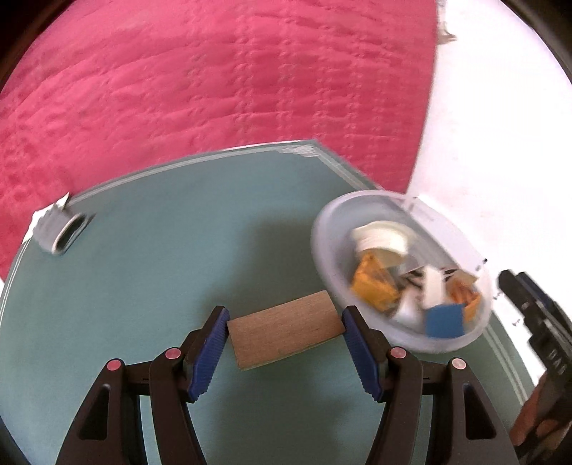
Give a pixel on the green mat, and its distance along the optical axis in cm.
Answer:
(161,271), 20.9 cm

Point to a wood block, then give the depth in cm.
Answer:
(286, 334), 10.5 cm

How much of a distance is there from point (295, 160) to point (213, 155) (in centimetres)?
17.5

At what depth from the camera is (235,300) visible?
19.4 centimetres

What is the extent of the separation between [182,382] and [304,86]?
570 mm

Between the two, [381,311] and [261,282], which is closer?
[381,311]

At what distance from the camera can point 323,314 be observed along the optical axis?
0.371ft

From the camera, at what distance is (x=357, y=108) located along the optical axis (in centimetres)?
49.7

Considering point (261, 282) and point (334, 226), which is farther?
point (334, 226)

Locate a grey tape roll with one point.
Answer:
(62, 230)

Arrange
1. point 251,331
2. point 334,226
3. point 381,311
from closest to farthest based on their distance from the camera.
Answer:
point 251,331
point 381,311
point 334,226

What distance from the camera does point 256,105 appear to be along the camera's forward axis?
0.414 metres

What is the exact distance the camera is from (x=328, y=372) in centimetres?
15.2

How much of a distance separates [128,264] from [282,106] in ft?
1.503

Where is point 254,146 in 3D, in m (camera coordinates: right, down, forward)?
(-0.077, -0.239, 0.460)

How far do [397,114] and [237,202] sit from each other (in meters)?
0.620

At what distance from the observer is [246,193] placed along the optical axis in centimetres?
31.6

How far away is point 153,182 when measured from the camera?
0.339 metres

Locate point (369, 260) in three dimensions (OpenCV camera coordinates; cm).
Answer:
(7.6, 0.9, 19.5)

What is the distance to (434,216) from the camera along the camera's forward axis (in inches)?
10.49
